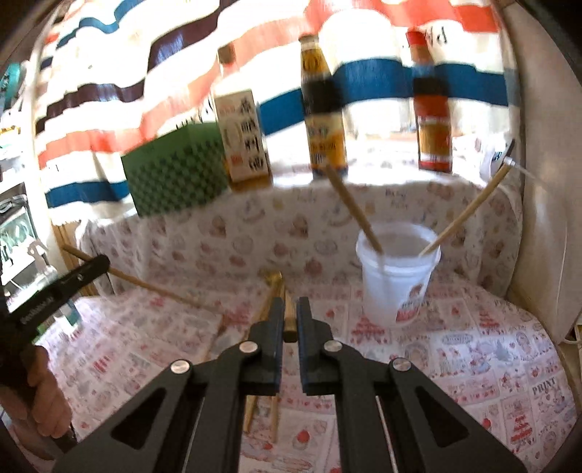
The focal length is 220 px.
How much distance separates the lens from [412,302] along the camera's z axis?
0.21 meters

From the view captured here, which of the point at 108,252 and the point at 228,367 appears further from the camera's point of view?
the point at 108,252

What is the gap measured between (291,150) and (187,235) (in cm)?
23.4

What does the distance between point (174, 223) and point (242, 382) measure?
1.208 feet

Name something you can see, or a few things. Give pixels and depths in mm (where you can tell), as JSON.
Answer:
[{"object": "white wall panel", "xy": [538, 218]}, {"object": "white plastic cup", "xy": [393, 280], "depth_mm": 200}]

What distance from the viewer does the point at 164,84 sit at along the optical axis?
0.29m

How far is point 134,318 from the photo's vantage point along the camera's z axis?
307 mm

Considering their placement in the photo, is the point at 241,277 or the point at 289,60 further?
the point at 241,277

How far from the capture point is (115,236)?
0.43m

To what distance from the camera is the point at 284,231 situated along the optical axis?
335mm

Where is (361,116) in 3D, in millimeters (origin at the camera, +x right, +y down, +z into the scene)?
(94, -168, 245)

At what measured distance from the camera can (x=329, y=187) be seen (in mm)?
296

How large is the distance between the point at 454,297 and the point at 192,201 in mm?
417

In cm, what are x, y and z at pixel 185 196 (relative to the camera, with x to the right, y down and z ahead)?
(-16.3, -7.8, 31.7)

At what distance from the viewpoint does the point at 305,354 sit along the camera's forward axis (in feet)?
0.24

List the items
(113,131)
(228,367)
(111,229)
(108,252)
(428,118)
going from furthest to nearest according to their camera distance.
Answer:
(108,252) > (111,229) > (113,131) > (428,118) > (228,367)

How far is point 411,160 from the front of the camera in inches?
13.39

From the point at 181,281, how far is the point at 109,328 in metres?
0.18
